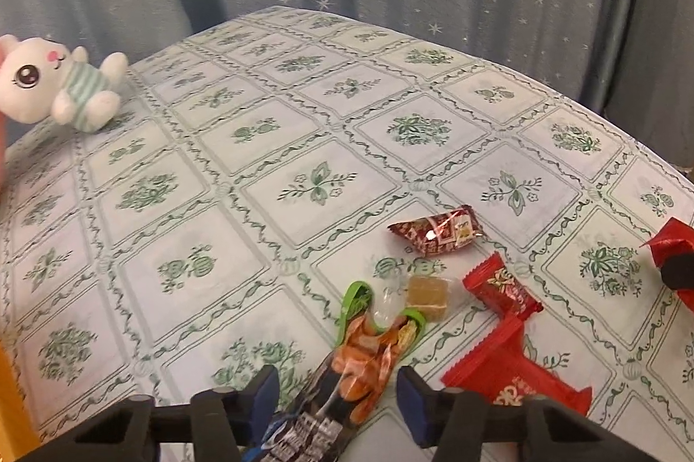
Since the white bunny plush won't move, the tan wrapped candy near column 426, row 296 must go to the left in the image to meet it.
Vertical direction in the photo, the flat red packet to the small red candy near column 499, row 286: up.
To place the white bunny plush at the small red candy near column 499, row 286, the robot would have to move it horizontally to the right in the image.
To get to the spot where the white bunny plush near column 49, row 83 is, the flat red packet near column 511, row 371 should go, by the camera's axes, 0.367 m left, 0.239 m up and 0.120 m forward.
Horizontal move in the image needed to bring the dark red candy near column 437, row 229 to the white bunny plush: left.
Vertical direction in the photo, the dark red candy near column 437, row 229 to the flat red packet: down.
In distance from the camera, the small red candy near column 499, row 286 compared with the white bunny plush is closer.
